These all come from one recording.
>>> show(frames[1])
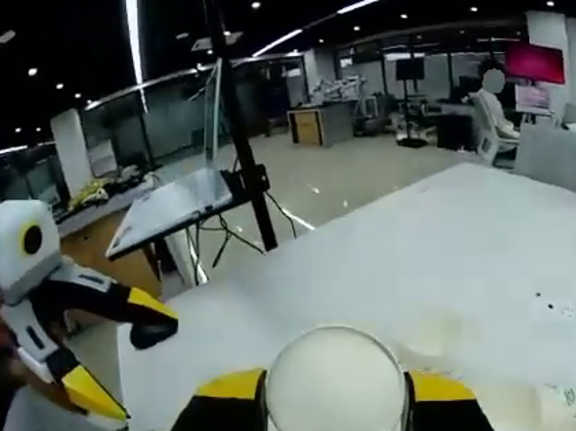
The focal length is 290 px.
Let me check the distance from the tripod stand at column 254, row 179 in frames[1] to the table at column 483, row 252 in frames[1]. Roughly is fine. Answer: 51 centimeters
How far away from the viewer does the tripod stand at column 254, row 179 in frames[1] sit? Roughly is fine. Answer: 66 centimeters
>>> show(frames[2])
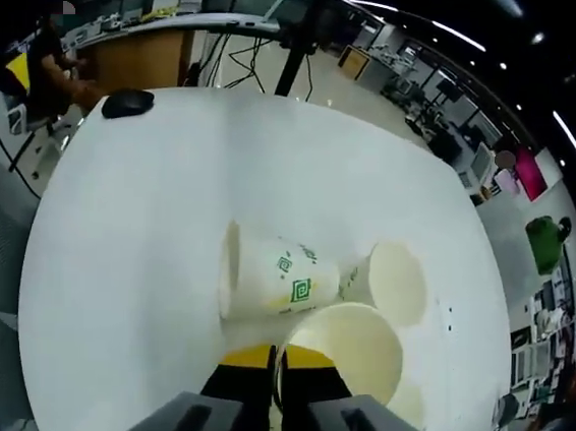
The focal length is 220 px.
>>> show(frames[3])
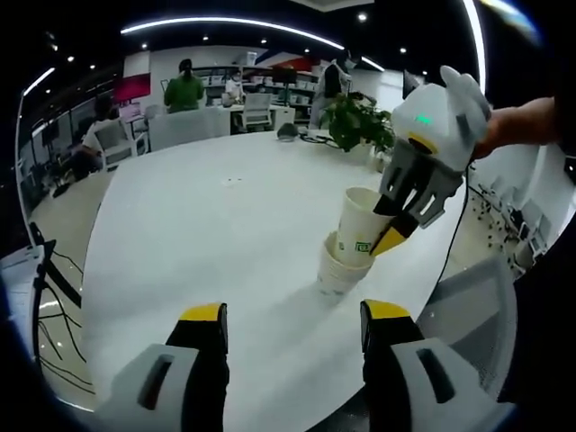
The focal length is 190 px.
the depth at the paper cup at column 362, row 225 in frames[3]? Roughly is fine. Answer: 21 centimeters
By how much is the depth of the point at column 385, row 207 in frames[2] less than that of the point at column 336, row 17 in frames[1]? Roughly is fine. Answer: 350 centimeters
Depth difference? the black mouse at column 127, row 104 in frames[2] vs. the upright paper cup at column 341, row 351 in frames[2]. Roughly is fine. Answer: 11 centimeters
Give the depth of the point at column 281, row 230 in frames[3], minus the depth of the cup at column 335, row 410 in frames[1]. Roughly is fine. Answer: 35 centimeters
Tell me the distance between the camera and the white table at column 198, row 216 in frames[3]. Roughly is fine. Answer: 43 centimeters
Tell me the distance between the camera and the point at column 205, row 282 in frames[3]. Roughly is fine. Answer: 30 centimeters
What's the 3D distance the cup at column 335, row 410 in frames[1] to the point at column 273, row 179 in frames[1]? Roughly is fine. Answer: 345 centimeters
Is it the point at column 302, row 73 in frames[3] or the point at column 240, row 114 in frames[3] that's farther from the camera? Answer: the point at column 302, row 73 in frames[3]
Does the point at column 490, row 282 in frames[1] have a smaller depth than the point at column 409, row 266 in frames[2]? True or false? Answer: false
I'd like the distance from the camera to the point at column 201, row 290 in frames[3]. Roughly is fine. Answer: 28 centimeters
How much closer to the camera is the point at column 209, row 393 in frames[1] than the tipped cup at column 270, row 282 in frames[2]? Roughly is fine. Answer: 5 centimeters
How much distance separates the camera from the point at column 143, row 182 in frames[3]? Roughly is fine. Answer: 54 centimeters
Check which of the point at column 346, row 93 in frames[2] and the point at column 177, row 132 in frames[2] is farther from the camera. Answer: the point at column 346, row 93 in frames[2]
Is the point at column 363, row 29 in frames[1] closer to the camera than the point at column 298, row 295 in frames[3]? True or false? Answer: false
